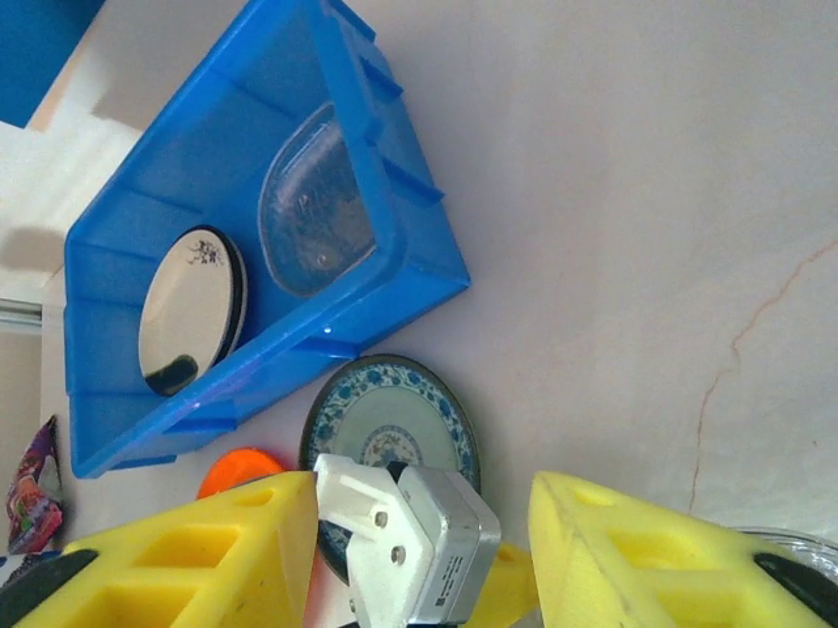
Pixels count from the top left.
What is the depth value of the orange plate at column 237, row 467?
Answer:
I'd say 41.7 centimeters.
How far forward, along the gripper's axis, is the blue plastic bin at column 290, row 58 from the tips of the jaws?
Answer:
35.9 centimeters in the pointing direction.
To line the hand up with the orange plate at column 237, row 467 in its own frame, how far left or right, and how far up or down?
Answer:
The gripper should go 14.9 centimeters to the left and 22.7 centimeters down.
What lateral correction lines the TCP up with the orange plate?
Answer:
That's 14.9 centimeters to the left.
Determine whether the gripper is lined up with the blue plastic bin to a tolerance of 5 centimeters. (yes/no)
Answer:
No.
